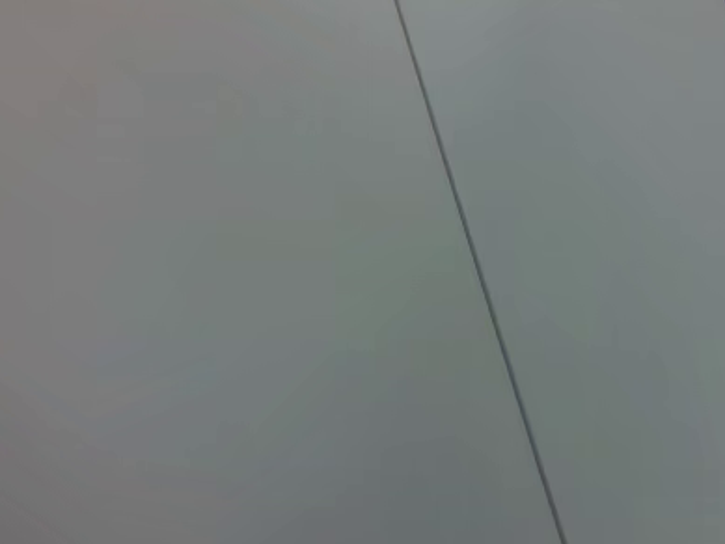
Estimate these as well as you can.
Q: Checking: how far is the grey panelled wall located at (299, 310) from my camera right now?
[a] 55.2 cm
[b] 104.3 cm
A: [a]
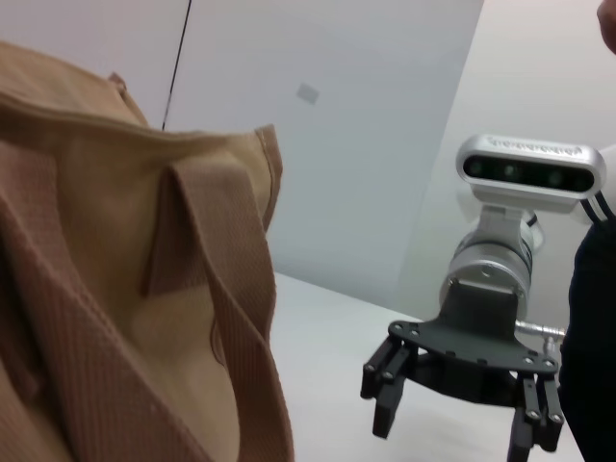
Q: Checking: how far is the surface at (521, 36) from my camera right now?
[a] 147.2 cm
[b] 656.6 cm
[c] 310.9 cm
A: [a]
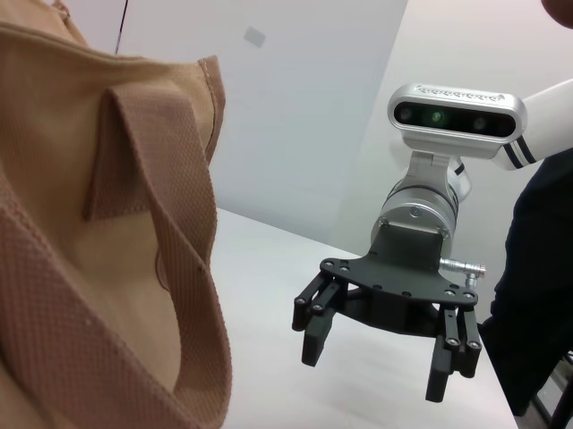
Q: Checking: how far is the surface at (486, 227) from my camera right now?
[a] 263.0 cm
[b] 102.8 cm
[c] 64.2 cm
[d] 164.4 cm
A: [d]
